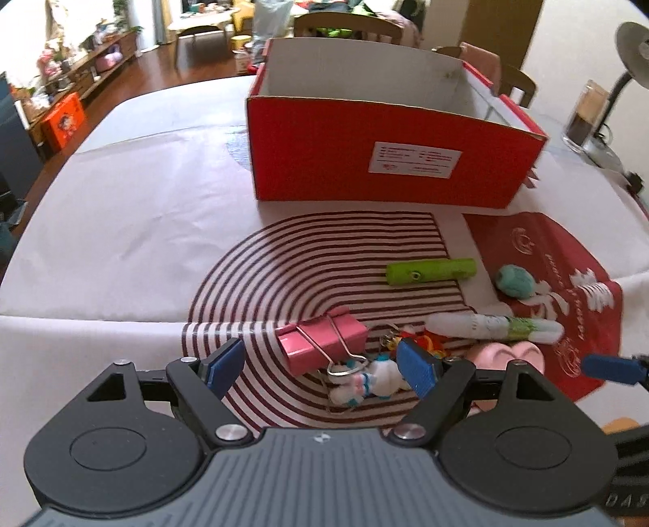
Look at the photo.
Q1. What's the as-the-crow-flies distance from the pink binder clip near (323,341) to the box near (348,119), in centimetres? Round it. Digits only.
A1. 15

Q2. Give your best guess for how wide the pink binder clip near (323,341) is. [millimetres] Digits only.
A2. 50

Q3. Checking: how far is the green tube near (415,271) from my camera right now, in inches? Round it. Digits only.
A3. 9

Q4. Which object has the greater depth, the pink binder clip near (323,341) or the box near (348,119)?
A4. box

